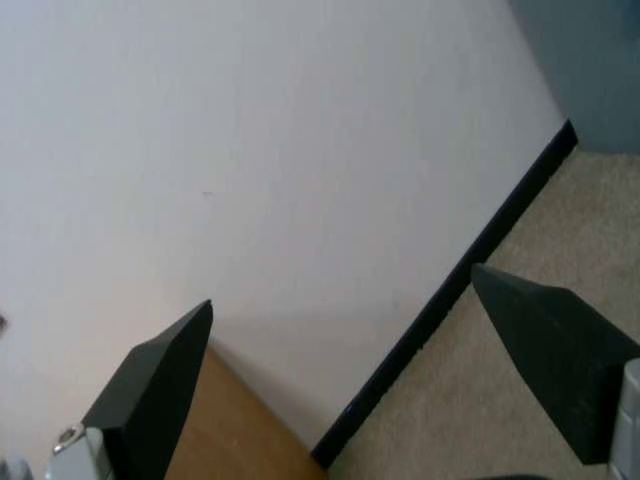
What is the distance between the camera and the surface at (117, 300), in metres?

Close to 0.633 m.

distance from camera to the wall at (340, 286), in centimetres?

Around 70.8 cm.

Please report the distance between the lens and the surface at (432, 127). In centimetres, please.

The surface at (432, 127) sits about 67.8 cm away.

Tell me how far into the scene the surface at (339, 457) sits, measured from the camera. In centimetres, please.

The surface at (339, 457) sits about 77.2 cm away.

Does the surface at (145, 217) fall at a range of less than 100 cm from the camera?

Yes.

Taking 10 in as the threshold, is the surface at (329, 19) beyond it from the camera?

Yes.

